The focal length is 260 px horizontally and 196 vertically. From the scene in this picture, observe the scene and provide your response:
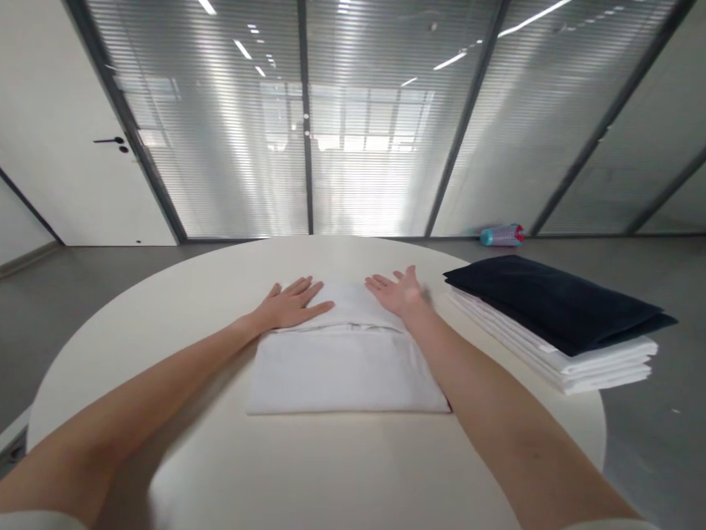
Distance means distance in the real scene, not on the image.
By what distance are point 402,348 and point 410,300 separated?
105mm

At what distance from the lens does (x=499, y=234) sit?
2442 millimetres

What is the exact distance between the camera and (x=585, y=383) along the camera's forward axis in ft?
1.126

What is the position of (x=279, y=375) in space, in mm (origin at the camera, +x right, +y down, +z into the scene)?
(-91, 183, 317)

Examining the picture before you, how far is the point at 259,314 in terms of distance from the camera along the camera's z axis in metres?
0.391

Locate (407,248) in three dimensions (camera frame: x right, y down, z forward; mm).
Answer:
(153, -58, 755)

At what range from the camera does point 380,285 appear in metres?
0.525

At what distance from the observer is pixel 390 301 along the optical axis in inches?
18.32

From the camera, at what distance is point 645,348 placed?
361 millimetres

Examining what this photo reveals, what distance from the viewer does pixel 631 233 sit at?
10.948ft

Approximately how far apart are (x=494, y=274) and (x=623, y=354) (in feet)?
0.645

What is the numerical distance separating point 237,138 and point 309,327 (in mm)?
4122

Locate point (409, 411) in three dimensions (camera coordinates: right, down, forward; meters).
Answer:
(0.063, 0.216, 0.290)

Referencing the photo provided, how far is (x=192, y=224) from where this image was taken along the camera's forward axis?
3.957m

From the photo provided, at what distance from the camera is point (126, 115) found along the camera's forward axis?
153.1 centimetres
